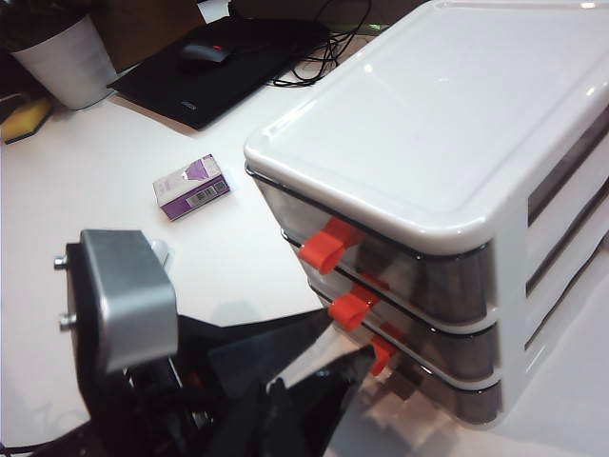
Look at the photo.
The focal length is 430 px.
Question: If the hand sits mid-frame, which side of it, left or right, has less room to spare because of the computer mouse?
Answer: Left.

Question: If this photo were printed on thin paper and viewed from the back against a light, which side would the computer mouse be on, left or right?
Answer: Right.

